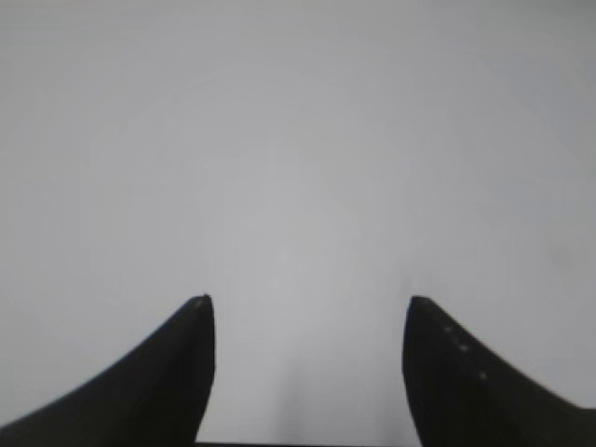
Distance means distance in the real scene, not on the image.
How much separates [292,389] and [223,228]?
0.383 feet

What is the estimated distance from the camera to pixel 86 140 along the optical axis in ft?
1.144

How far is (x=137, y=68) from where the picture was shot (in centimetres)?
36.7

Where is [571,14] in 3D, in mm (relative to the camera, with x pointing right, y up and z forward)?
(218, 157, 371)

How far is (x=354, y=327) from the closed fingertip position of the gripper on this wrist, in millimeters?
187

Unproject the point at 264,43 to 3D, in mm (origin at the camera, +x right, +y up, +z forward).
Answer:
(-29, 135, 371)

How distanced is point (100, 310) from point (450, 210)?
249 millimetres

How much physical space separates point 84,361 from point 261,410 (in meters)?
0.119

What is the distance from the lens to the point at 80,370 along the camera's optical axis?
0.972 ft

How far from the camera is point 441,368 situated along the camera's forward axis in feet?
0.302

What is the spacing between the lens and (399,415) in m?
0.282

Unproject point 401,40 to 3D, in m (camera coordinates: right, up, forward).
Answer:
(0.081, 0.136, 0.368)

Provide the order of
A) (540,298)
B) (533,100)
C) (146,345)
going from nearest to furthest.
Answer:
(146,345), (540,298), (533,100)

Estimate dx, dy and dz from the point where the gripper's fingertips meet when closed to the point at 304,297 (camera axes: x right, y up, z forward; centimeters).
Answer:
(0.0, -2.6, 18.6)

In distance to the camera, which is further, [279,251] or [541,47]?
[541,47]

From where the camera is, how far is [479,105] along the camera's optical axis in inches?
13.69

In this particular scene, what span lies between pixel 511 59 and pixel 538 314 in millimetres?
195

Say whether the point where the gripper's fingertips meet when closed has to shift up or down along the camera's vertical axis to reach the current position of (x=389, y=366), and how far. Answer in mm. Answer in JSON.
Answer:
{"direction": "down", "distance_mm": 67}

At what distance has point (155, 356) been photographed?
0.087 m

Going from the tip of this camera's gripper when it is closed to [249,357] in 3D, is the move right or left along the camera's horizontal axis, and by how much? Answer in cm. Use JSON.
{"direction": "left", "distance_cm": 3.6}

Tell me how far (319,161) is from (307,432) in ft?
0.594

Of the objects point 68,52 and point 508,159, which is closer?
point 508,159

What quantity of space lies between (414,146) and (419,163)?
0.045 ft

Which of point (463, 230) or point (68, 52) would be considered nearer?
point (463, 230)

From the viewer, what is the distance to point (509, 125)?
1.121ft

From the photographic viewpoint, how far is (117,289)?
31.2cm

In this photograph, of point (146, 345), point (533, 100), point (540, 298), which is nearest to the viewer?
point (146, 345)
